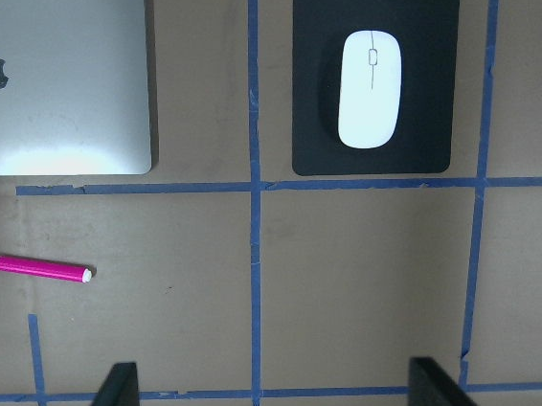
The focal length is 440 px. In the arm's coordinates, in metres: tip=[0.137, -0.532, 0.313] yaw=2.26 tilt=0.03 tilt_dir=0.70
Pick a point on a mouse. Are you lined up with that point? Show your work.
Mouse: at (371, 82)
Where the gripper would land: (249, 228)
Error right in the image ≈ 0.117 m
Error up in the image ≈ 0.146 m
Image right, in the arm's axes = (cos(yaw), sin(yaw)) = (cos(2.26), sin(2.26)) = (-0.636, 0.772)
Image up, in the arm's axes = (-sin(yaw), cos(yaw)) = (-0.772, -0.636)
Move = error right × image right + error up × image up = 0.117 × (-0.636, 0.772) + 0.146 × (-0.772, -0.636) = (-0.187, -0.003) m
Goal = tip + move = (0.137, -0.532) + (-0.187, -0.003) = (-0.050, -0.535) m
Length of the move = √((-0.187)² + (-0.003)²) = 0.187 m
Lined up (within 0.02 m)? 0.187 ≥ 0.02, so no
